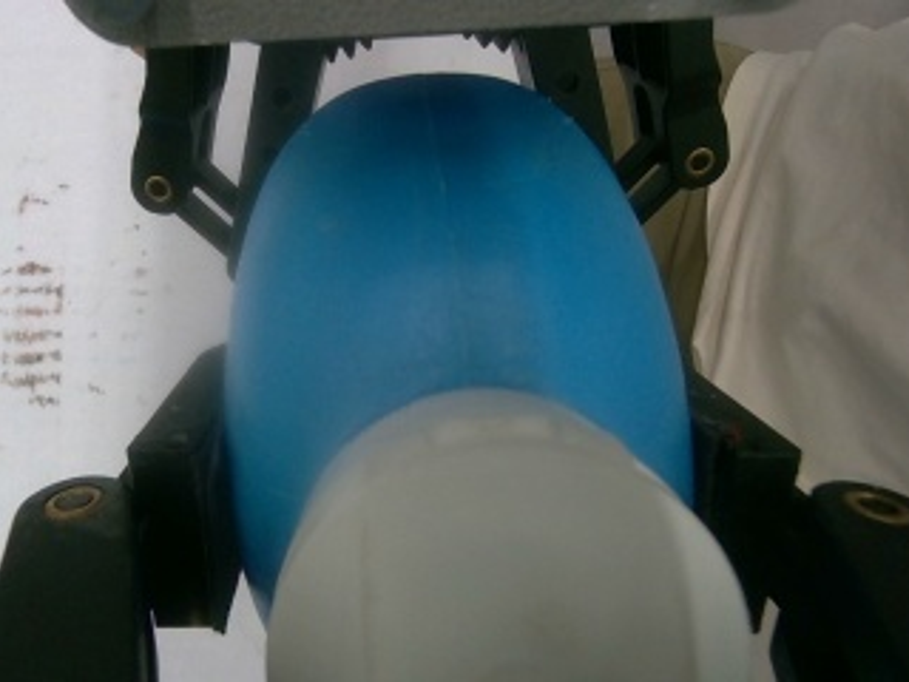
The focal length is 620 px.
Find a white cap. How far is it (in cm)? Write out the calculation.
Pixel: (509, 569)
Opposite edges: (296, 535), (708, 535)
Apparent span = 708 - 296 = 412 px
True span: about 3.6 cm
Depth = focal length * true span / apparent span = 620 * 3.6 / 412 = 5.4 cm
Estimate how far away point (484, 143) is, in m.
0.075
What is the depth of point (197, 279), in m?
0.310
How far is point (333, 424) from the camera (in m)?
0.068
